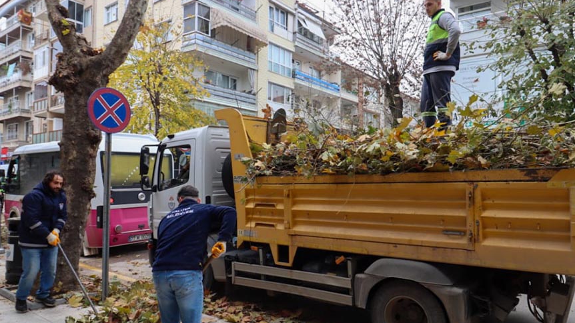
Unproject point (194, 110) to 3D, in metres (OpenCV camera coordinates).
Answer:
(-4.04, -2.23, 19.34)

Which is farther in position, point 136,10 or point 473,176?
point 136,10

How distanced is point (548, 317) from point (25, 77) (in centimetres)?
4644

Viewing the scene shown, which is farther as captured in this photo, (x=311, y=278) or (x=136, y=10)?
(x=136, y=10)

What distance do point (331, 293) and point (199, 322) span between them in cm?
175

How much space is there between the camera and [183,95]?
1875 centimetres

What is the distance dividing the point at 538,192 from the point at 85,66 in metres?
5.98

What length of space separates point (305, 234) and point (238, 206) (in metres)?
1.15

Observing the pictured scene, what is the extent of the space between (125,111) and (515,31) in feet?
24.3

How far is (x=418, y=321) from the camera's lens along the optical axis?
4.18m

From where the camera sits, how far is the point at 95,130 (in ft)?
21.1

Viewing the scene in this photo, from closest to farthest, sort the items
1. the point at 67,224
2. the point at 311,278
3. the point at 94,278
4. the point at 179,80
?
the point at 311,278
the point at 67,224
the point at 94,278
the point at 179,80

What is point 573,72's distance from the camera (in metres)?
7.51

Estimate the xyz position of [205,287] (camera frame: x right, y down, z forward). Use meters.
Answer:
(-1.21, 1.86, 6.42)

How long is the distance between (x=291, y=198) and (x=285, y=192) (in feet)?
0.35

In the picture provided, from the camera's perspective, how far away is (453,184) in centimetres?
381

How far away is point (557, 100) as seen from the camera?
7088mm

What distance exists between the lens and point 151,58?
18.5m

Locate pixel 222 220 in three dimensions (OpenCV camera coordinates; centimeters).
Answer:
(-55, 50, 372)

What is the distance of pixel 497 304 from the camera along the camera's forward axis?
3951 mm

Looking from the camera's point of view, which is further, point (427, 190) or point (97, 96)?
point (97, 96)

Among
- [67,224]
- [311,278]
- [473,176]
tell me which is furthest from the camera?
[67,224]

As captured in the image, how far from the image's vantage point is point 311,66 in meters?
36.5
